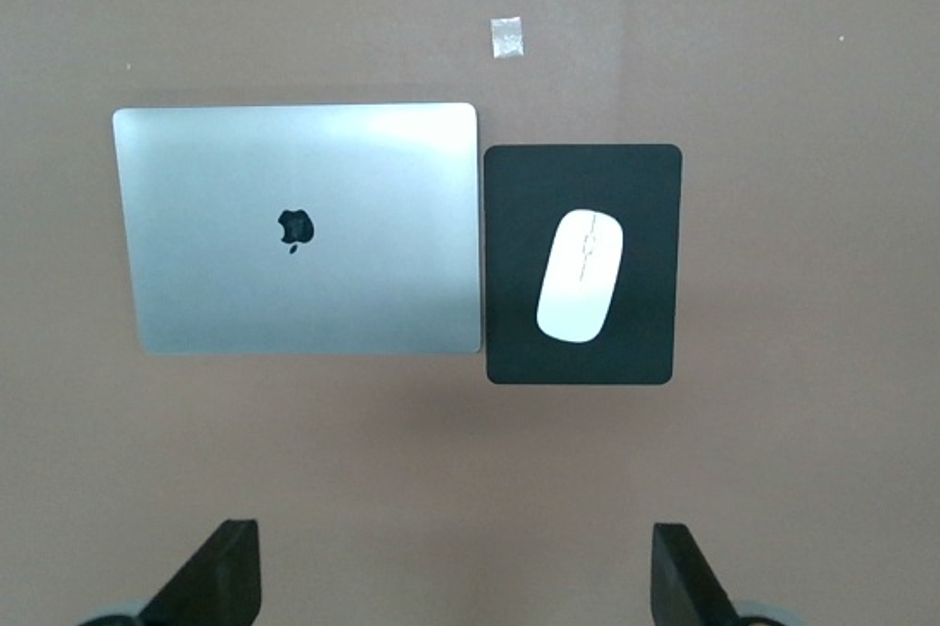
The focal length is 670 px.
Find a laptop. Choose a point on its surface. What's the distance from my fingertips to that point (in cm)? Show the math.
Where the fingertips would meet: at (457, 538), depth ≈ 16.4 cm
Laptop: at (294, 228), depth ≈ 55.6 cm
Forward = object depth - fingertip depth = 55.6 - 16.4 = 39.2 cm
Right of the fingertips ≈ -16.1 cm
Down from the fingertips ≈ -11.1 cm
Distance = √(forward² + right² + down²) = √(39.2² + (-16.1)² + (-11.1)²) = 43.8 cm
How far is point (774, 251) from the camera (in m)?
0.556
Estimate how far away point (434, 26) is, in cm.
52.9
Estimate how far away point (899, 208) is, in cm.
54.5
